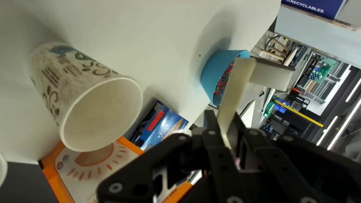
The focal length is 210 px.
Does the gap between the lens and the cup at [84, 84] exceed 0.09 m?
yep
Now determine: the point at [96, 77] or the point at [289, 104], which is farther from the camera?
the point at [289, 104]
How far is the point at [96, 77] from the point at [289, 104]? (in m) No need to be exact.
5.85 m
Report the depth value at the point at [264, 149]. (in m) No need to be exact.
0.10 m
please estimate depth for the point at [242, 182]
(in m) No need to be exact.
0.08 m
Determine the distance from the point at [232, 11] to the cup at [84, 84]. (in m) No need to be exact.
0.44 m
Relative to the camera, is the point at [232, 11] nearer than the point at [161, 178]?
nope
